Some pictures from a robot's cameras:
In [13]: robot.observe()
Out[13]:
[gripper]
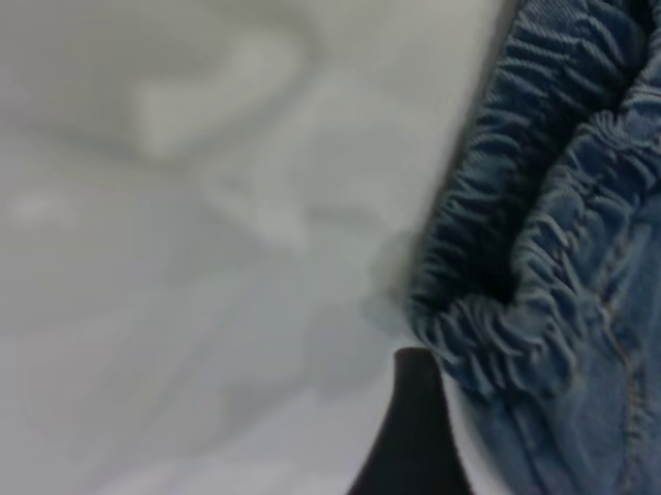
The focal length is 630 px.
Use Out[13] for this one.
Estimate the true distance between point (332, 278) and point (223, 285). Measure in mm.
33 millimetres
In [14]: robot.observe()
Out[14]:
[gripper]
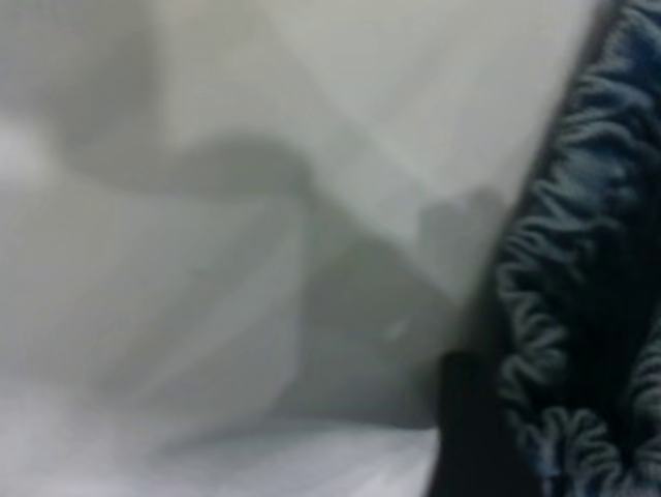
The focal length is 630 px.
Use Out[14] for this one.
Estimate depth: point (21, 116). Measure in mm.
83 millimetres
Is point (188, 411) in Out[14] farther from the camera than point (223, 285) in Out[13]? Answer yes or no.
no
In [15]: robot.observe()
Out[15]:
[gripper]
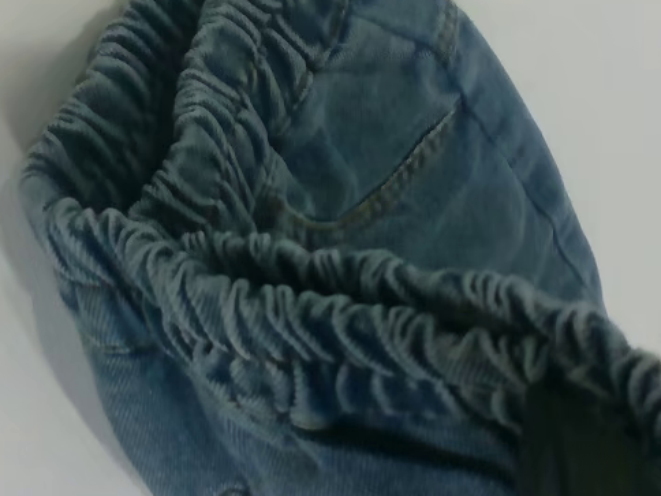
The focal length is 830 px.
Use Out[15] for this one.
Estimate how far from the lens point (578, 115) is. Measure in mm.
419 millimetres
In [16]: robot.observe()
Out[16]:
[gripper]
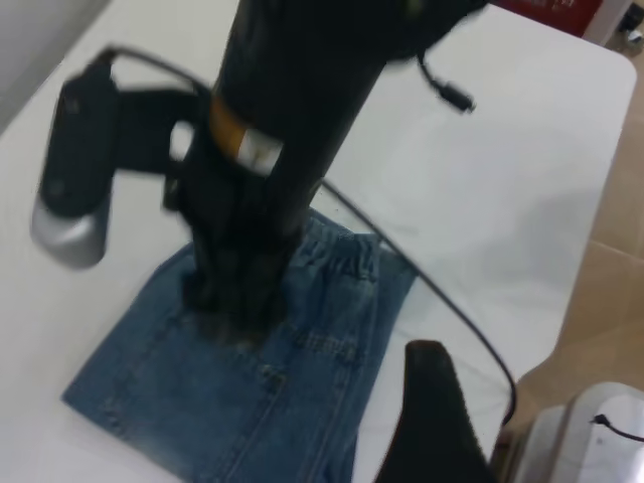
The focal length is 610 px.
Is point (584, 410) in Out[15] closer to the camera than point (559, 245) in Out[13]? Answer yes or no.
yes
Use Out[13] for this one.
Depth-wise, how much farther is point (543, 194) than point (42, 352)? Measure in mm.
28 millimetres
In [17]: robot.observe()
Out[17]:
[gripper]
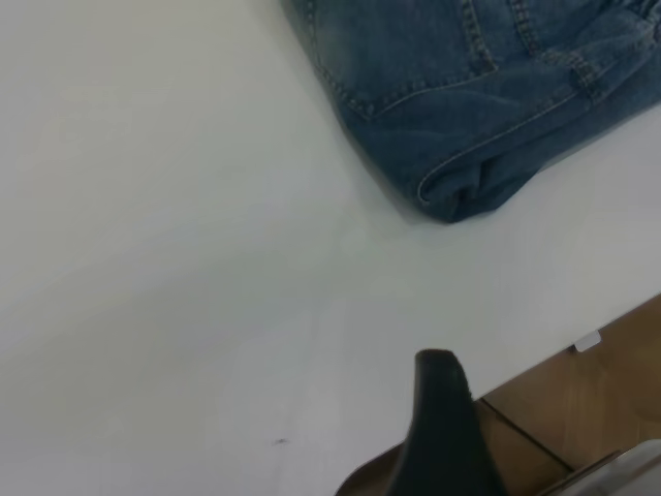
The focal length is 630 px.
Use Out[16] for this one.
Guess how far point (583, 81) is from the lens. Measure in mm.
749 millimetres
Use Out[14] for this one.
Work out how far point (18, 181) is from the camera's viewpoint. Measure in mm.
86 millimetres
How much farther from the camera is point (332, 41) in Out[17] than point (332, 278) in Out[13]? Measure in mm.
295 millimetres
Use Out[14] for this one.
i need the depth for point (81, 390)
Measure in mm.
102 millimetres
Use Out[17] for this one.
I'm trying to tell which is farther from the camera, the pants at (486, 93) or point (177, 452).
the pants at (486, 93)
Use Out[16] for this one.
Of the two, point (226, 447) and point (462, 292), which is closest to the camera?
point (226, 447)
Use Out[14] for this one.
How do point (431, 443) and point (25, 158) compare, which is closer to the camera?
point (25, 158)
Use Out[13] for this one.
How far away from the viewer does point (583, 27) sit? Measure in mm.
178 millimetres
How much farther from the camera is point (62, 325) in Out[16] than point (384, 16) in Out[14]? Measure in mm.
495 millimetres
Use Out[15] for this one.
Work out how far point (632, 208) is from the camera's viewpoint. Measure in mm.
503 millimetres
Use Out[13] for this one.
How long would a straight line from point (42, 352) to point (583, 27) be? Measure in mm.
165 millimetres
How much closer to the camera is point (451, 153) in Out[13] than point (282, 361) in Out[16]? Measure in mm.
361 millimetres
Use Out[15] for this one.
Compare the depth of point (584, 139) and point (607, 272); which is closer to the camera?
point (584, 139)
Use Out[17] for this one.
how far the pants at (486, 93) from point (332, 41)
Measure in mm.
122 millimetres
